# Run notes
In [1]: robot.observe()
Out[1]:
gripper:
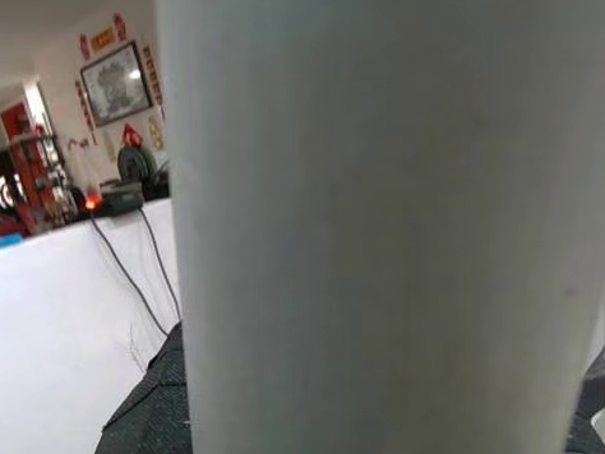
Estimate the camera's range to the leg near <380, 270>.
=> about 2.0 inches
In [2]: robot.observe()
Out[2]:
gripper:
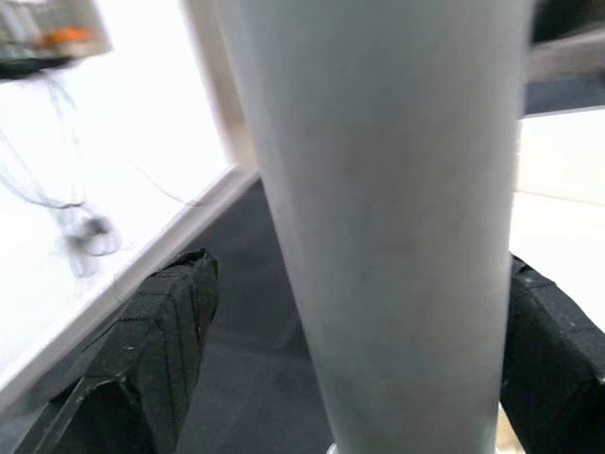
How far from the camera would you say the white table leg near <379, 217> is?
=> about 2.2 inches
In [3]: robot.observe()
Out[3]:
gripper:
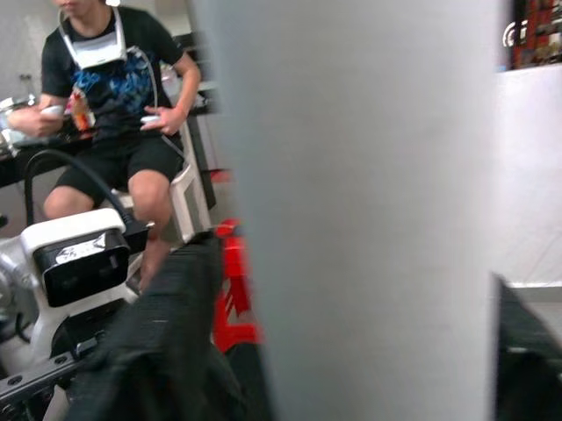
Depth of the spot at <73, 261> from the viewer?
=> about 7.6 inches
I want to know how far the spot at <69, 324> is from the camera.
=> about 8.0 inches
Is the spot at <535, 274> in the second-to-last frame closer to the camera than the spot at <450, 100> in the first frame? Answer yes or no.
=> no
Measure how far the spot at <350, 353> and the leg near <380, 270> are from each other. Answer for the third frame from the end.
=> about 0.4 inches
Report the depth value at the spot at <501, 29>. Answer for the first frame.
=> about 1.8 inches
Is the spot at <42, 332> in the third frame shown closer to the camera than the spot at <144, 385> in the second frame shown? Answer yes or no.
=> no
